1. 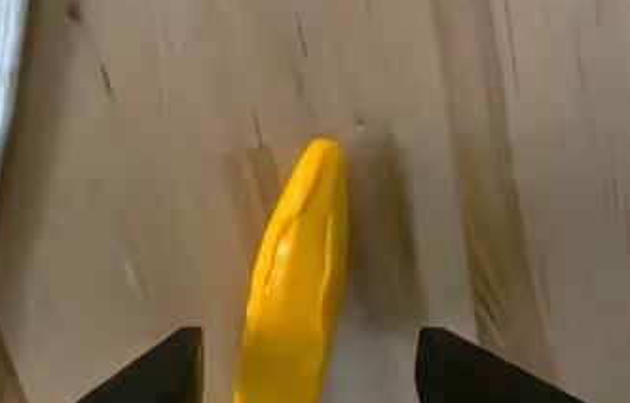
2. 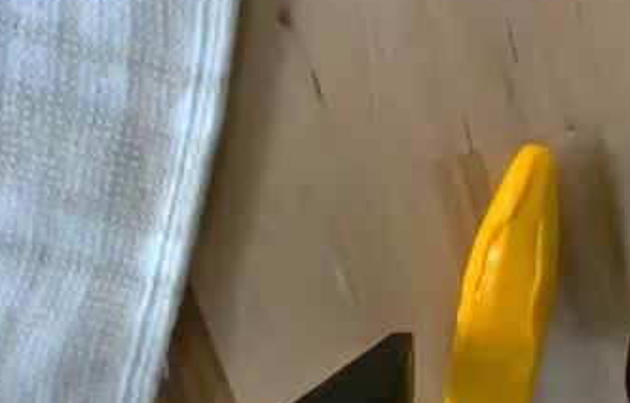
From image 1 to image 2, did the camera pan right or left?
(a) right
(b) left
(b) left
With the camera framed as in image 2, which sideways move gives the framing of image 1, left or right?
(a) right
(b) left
(a) right
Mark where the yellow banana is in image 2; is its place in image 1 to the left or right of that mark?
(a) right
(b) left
(b) left
